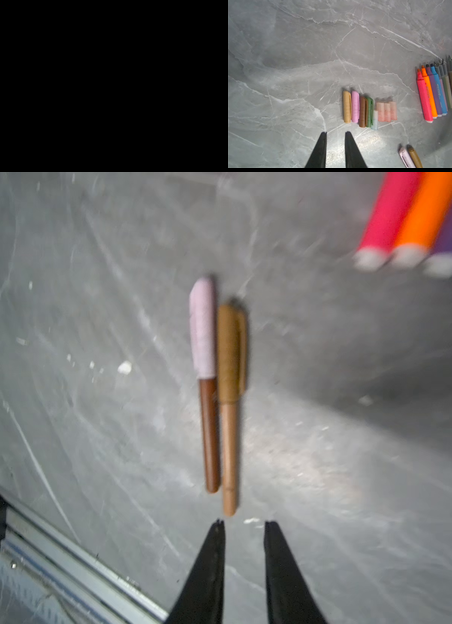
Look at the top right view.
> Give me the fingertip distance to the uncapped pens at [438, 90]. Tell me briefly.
Estimated at 31.0 centimeters.
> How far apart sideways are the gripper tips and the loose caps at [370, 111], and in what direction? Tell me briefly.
Close to 7.1 centimeters to the right.
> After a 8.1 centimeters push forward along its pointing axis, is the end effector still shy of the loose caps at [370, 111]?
Yes.
